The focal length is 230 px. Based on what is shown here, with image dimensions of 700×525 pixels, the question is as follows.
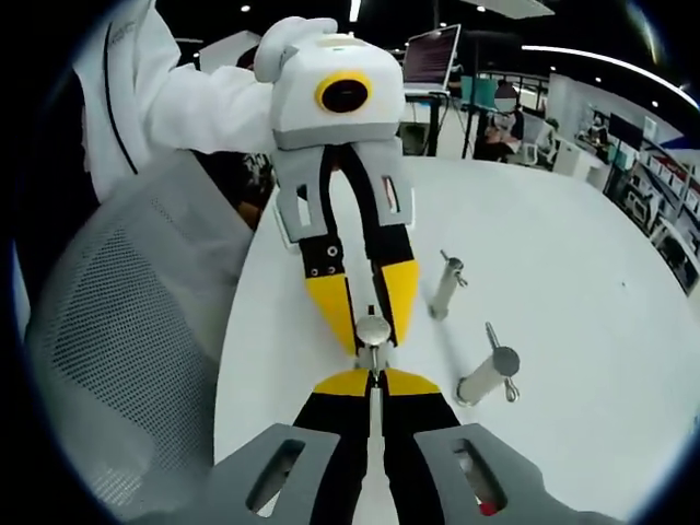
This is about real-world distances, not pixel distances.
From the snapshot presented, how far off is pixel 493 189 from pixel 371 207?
0.395m

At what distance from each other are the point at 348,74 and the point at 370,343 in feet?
0.439

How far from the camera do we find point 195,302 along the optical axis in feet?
0.647

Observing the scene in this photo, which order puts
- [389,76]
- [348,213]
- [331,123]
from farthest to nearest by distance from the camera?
1. [348,213]
2. [331,123]
3. [389,76]

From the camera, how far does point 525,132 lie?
70.03 inches

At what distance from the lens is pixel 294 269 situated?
0.249 metres

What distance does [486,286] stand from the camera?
0.226 m

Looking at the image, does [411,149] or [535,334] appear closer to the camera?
[535,334]

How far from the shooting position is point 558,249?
0.270 metres

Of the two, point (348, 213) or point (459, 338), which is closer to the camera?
point (459, 338)

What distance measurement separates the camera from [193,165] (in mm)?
215

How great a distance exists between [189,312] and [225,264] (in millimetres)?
80

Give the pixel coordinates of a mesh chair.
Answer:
[132,329]

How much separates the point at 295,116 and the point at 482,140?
2390mm

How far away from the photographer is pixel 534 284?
0.732 feet

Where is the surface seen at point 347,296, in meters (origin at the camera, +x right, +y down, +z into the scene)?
(-0.009, 0.015, 0.119)

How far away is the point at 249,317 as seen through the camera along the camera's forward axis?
0.667ft

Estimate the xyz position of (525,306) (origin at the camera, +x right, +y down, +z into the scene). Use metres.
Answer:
(0.172, 0.042, 0.203)
